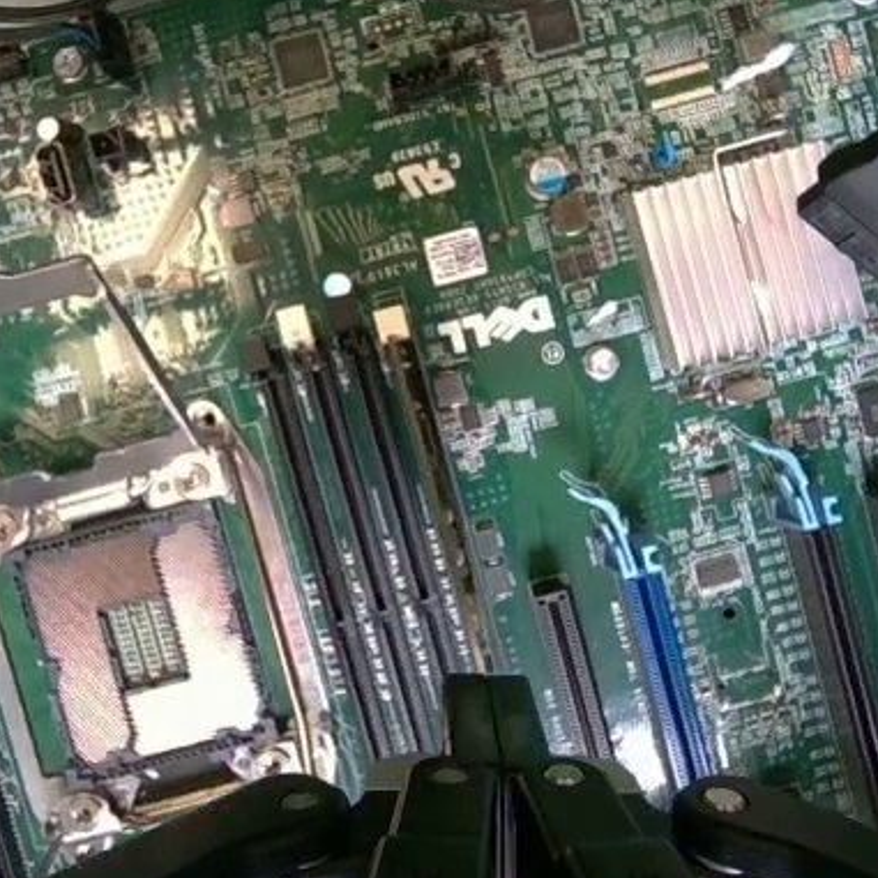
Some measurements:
Query: To hold on to the processor socket for as long as possible while panning, which way should the camera go, right or left?
A: left B: right
Result: A
Query: In a per-half count of items, which half's total, left or right, does the processor socket not add to?
A: right B: left
Result: A
